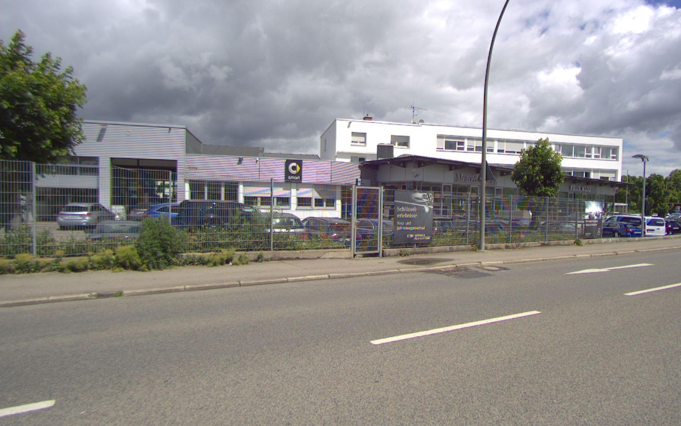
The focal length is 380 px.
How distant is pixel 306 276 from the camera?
8.41 meters

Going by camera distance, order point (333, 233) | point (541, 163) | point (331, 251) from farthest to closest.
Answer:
point (541, 163), point (333, 233), point (331, 251)

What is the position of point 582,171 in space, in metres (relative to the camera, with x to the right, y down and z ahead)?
(31.70, -5.27, 49.33)

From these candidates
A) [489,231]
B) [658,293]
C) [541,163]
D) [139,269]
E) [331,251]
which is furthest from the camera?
[541,163]

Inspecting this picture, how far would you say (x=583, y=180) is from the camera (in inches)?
1761

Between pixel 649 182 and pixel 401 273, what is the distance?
30.0 meters

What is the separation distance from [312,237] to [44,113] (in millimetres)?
7112

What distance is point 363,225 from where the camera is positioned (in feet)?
39.4

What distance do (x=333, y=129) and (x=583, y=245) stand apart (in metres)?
29.9

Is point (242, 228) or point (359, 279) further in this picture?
point (242, 228)

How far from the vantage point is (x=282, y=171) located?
1115 inches

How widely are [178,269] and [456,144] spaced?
143ft

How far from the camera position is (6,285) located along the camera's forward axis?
667cm

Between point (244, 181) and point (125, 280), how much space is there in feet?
69.1

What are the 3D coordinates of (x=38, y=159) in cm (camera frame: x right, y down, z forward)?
(-760, -129, 982)

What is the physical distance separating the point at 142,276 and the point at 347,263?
4600 millimetres

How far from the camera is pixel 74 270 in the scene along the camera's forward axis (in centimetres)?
788

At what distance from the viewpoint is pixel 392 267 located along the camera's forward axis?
954 cm

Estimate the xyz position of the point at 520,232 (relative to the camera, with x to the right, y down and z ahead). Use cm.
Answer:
(775, 80, 1628)

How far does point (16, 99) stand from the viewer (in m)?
8.75

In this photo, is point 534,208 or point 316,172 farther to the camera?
point 316,172

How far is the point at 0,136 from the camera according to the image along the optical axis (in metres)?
9.15

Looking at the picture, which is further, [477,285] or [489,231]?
[489,231]
